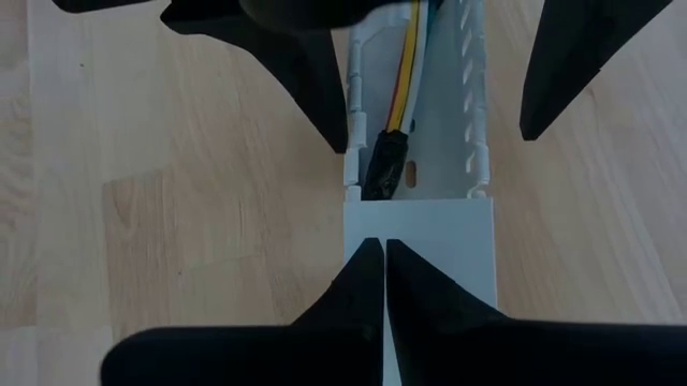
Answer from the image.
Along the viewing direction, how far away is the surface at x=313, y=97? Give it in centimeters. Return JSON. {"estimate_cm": 11.2}
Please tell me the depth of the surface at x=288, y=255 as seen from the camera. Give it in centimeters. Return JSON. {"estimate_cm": 17.0}
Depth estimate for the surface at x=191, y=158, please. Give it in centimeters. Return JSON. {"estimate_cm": 18.8}
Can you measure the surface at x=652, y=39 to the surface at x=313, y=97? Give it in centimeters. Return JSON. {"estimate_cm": 17.1}
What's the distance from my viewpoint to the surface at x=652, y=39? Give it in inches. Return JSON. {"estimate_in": 6.5}
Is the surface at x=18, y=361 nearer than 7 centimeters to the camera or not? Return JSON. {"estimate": false}
